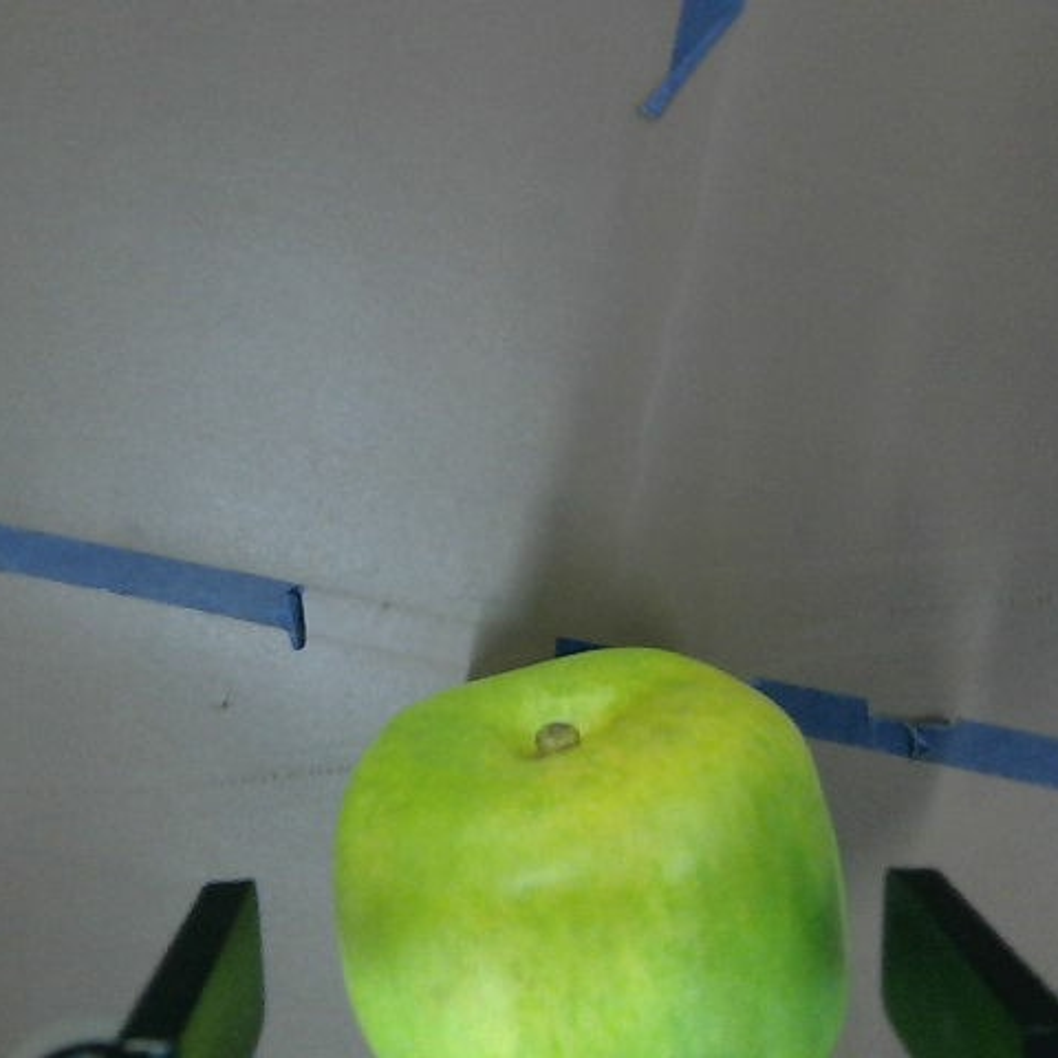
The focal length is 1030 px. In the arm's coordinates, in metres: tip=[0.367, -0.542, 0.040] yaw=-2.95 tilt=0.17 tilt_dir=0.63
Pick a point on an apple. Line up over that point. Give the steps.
Apple: pixel (591, 858)
Going straight down, the gripper lands at: (564, 898)
Gap right in the picture ≈ 0.006 m
Gap up in the picture ≈ 0.019 m
Picture right, in the arm's axes = (cos(yaw), sin(yaw)) = (cos(-2.95), sin(-2.95)) = (-0.982, -0.190)
Picture up, in the arm's axes = (-sin(yaw), cos(yaw)) = (0.190, -0.982)
Move = gap right × picture right + gap up × picture up = 0.006 × (-0.982, -0.190) + 0.019 × (0.190, -0.982) = (-0.002, -0.020) m
Goal = tip + move = (0.367, -0.542) + (-0.002, -0.020) = (0.365, -0.562) m
Length of the move = √((-0.002)² + (-0.020)²) = 0.02010 m
Already lined up (within 0.02 m)? 0.02010 ≥ 0.02, so no
